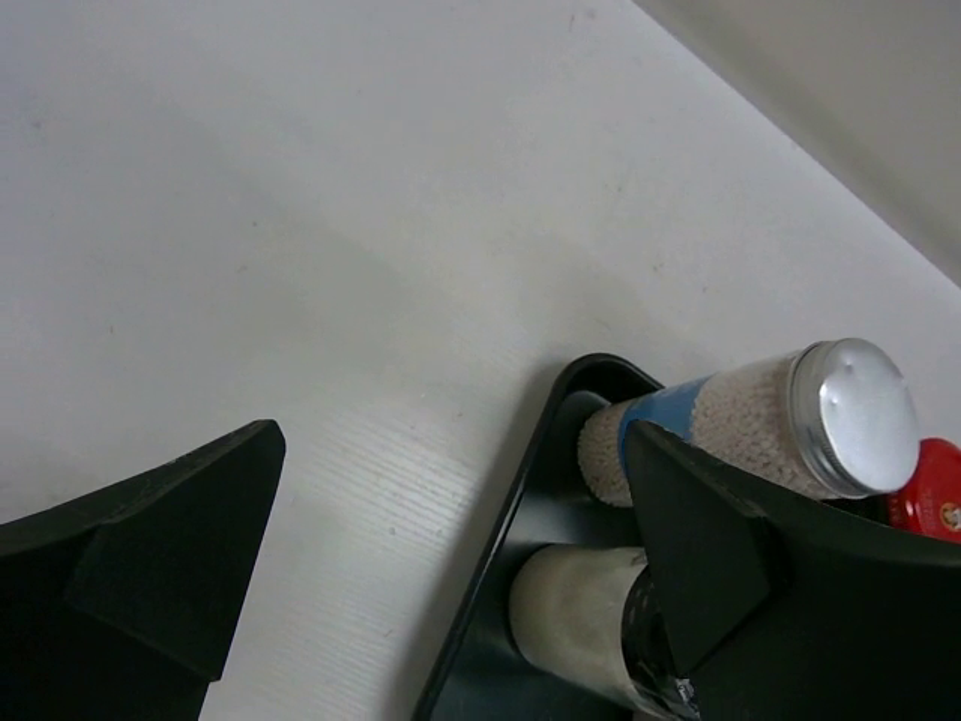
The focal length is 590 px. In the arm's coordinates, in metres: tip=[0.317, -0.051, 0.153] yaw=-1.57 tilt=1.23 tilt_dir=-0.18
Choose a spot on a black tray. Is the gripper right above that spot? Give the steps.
Black tray: pixel (482, 679)
Where the gripper would land: (323, 488)
Offset right in the image ≈ 0.083 m
Offset up in the image ≈ -0.087 m
Image right, in the arm's axes = (cos(yaw), sin(yaw)) = (cos(-1.57), sin(-1.57)) = (0.001, -1.000)
Image up, in the arm's axes = (-sin(yaw), cos(yaw)) = (1.000, 0.001)
Move = offset right × image right + offset up × image up = 0.083 × (0.001, -1.000) + (-0.087) × (1.000, 0.001) = (-0.087, -0.083) m
Goal = tip + move = (0.317, -0.051) + (-0.087, -0.083) = (0.230, -0.134) m
Length of the move = √((-0.087)² + (-0.083)²) = 0.120 m
Lined up (within 0.02 m)? 0.120 ≥ 0.02, so no
